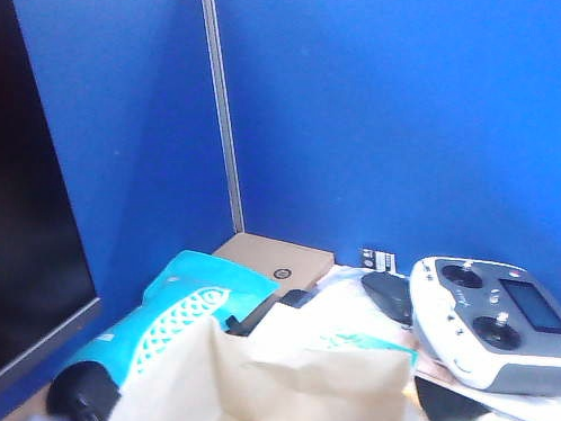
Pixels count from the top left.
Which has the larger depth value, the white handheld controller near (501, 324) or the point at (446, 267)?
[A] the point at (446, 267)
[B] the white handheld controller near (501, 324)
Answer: [A]
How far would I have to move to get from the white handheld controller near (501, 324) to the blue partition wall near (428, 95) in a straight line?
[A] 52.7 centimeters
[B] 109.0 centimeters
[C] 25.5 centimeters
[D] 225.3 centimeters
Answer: [C]
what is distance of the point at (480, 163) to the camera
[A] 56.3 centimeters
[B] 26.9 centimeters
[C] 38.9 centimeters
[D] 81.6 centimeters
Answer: [A]
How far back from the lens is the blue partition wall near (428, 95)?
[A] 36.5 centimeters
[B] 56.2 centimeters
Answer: [B]
